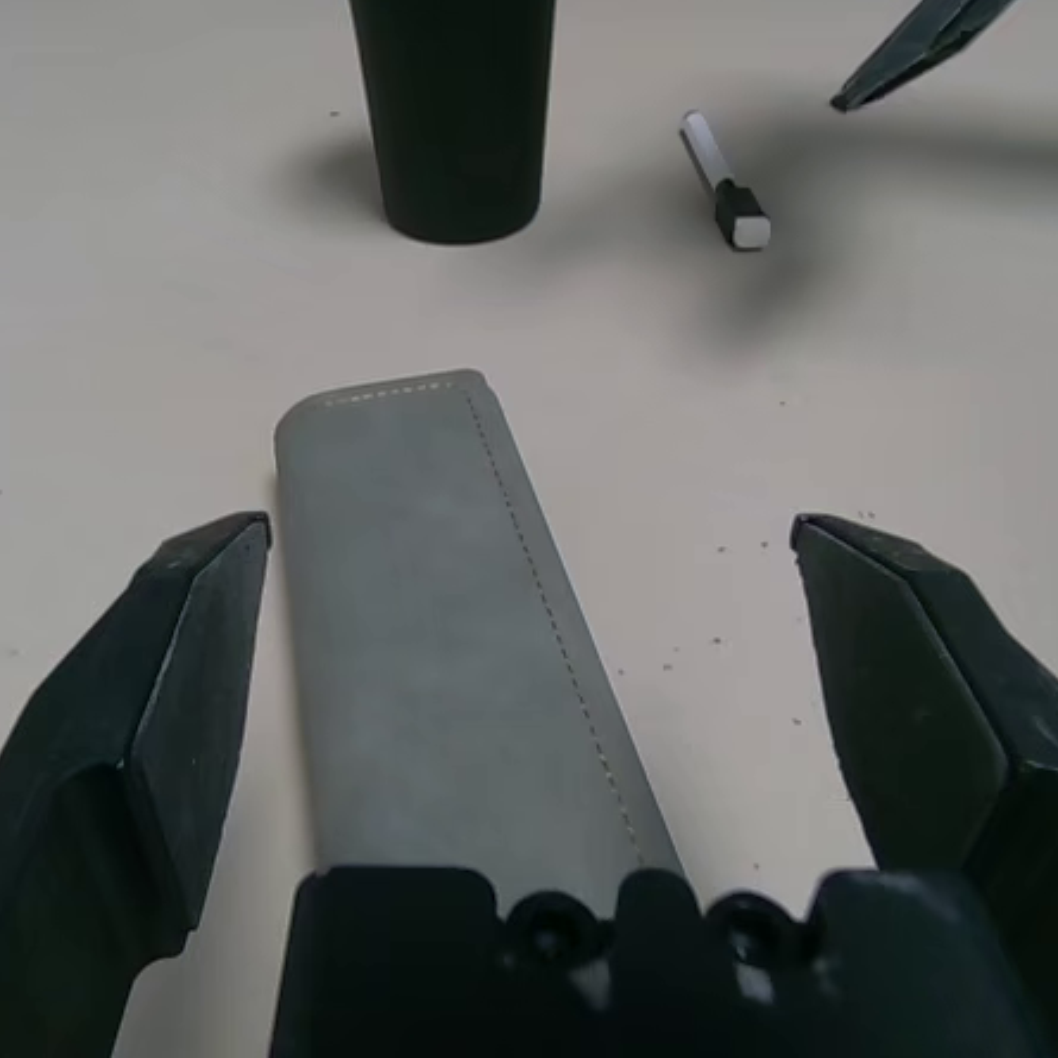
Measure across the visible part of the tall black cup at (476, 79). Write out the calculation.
Actual span ≈ 6.2 cm
Endpoints: (364, 79), (548, 79)
Span in the image = 548 - 364 = 184 px
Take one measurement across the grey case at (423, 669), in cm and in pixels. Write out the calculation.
Actual span ≈ 5.7 cm
Endpoints: (303, 717), (580, 609)
Span in the image = sqrt((580 - 303)^2 + (717 - 609)^2) = 297 px
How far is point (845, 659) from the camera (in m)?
0.109
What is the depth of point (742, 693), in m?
0.195
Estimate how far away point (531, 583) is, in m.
0.188
